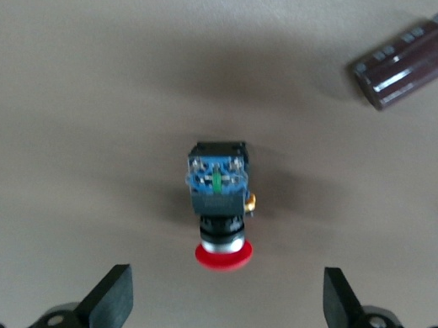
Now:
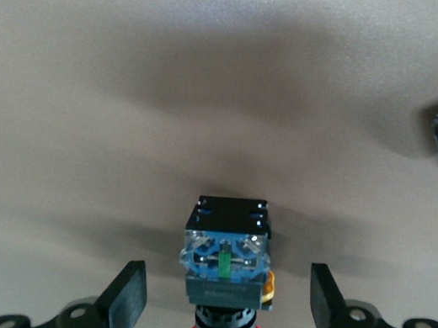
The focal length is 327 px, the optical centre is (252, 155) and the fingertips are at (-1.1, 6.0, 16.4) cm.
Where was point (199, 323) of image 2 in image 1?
[203, 231]
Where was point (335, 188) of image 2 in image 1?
[293, 129]
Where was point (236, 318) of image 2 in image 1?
[228, 224]
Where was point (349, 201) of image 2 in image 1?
[305, 138]
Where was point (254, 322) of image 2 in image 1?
[243, 230]
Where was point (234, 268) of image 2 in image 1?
[223, 184]
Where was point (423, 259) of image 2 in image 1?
[366, 180]
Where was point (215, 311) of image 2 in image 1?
[213, 219]
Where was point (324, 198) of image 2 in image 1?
[286, 137]
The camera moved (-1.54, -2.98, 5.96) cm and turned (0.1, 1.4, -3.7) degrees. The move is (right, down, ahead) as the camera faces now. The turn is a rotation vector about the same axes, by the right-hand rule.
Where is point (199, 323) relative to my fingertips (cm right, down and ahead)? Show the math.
In image 1: (203, 231)
Lens distortion: small
With the camera's turn undone = (203, 231) rotated by (-0.1, -1.4, 3.7) degrees = (190, 228)
Parallax in y = 228 - 323 = -95 px
Pixels from centre = 228 - 155 = 73 px
Depth = (focal length · move down - pixels from centre · move ahead) / parallax = (327 · (-2.98) - 73 · 5.96) / (-95) = (-974.46 - 435.08) / (-95) = -1409.54 / (-95) = 14.8 cm
Right of the camera = (x - centre x) · depth / focal length = (199 - 252) · 14.8 / 327 = -2.4 cm
Down from the camera = (y - centre y) · depth / focal length = (323 - 155) · 14.8 / 327 = 7.6 cm
Offset = (right, down, depth) - fingertips = (-2.4, 7.6, 14.8) - (-1.1, 6.0, 16.4) = (-1.3, 1.6, -1.6) cm
Between the fingers? maybe
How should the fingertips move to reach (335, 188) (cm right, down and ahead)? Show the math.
In image 1: (293, 129)
Lens distortion: small
With the camera's turn undone = (293, 129) rotated by (-0.1, -1.4, 3.7) degrees = (286, 132)
Parallax in y = 132 - 188 = -56 px
Pixels from centre = 132 - 155 = -23 px
Depth = (focal length · move down - pixels from centre · move ahead) / parallax = (327 · (-2.98) - (-23) · 5.96) / (-56) = (-974.46 - (-137.08)) / (-56) = -837.38 / (-56) = 15.0 cm
Right of the camera = (x - centre x) · depth / focal length = (335 - 252) · 15.0 / 327 = 3.8 cm
Down from the camera = (y - centre y) · depth / focal length = (188 - 155) · 15.0 / 327 = 1.5 cm
Offset = (right, down, depth) - fingertips = (3.8, 1.5, 15.0) - (-1.1, 6.0, 16.4) = (4.9, -4.5, -1.4) cm
Between the fingers? no
